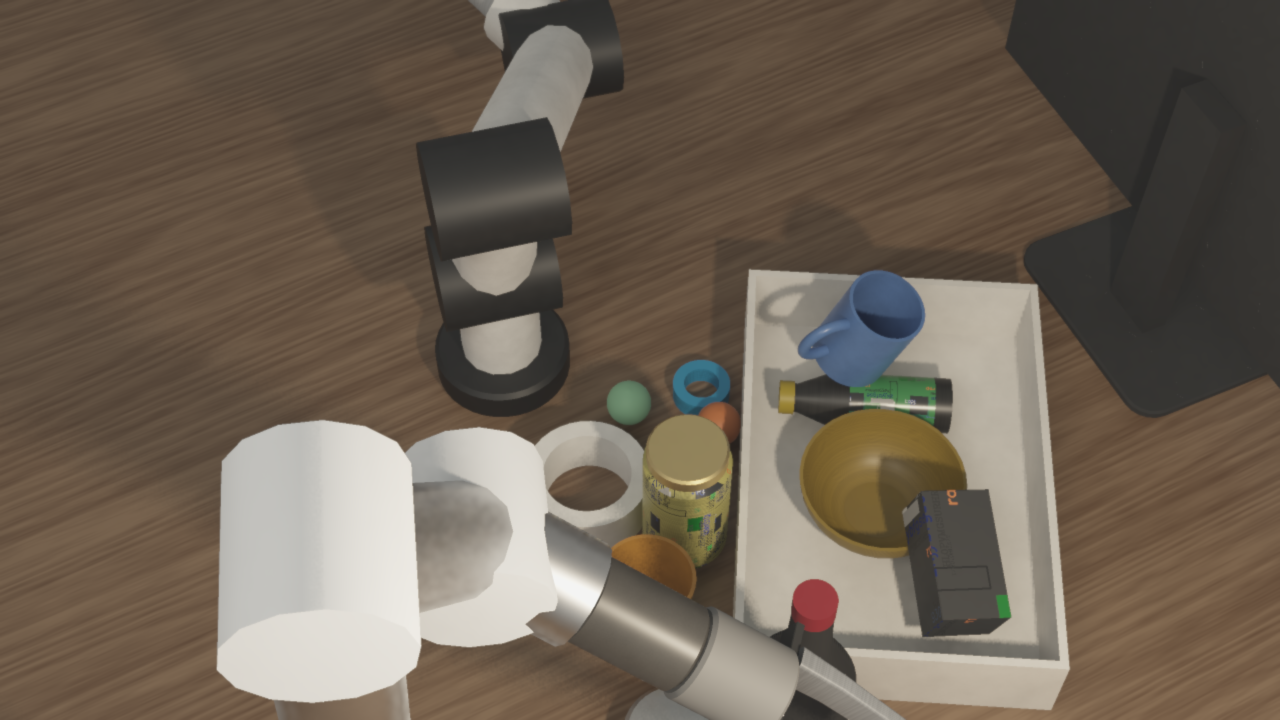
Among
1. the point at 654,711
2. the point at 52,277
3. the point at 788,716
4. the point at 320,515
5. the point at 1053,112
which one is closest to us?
the point at 320,515

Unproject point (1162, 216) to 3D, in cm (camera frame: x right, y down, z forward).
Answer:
(45.7, -12.5, 151.2)

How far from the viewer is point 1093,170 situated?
1.742 meters

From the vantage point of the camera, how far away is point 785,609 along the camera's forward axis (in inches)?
57.15

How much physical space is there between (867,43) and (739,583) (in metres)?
0.714

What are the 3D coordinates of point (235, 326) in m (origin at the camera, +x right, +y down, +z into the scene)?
(-0.381, -0.032, 1.630)

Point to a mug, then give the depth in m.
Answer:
[857, 344], 1.465 m

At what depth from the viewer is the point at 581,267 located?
167.1cm

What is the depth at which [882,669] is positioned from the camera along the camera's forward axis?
1362mm

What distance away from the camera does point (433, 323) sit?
1.631m

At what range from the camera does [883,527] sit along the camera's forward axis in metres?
1.493

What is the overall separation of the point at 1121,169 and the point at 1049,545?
1.292 feet

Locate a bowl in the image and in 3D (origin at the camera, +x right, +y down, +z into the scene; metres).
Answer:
(874,477), at (0.206, 0.103, 1.522)

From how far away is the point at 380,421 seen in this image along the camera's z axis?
156.7 cm

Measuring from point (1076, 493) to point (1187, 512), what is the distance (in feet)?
0.315

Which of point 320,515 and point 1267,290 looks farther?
point 1267,290

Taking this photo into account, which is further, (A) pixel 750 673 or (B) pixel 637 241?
(B) pixel 637 241

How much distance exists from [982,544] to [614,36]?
581mm

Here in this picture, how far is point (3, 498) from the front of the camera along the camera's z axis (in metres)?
1.520
